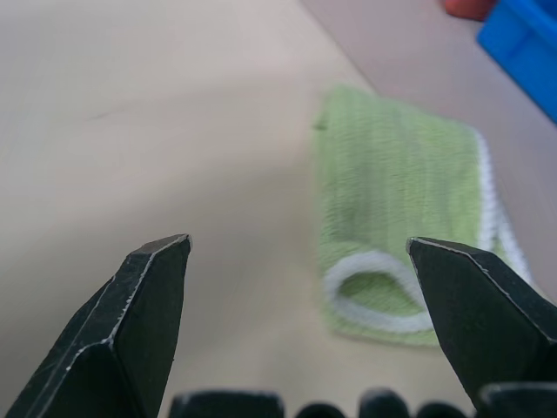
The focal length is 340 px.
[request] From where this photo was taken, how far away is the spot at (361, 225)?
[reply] About 18.7 cm.
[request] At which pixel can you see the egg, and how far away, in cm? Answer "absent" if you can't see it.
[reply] absent
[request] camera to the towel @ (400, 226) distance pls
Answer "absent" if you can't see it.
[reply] 19.3 cm from the camera.
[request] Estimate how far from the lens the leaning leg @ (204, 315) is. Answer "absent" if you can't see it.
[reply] absent
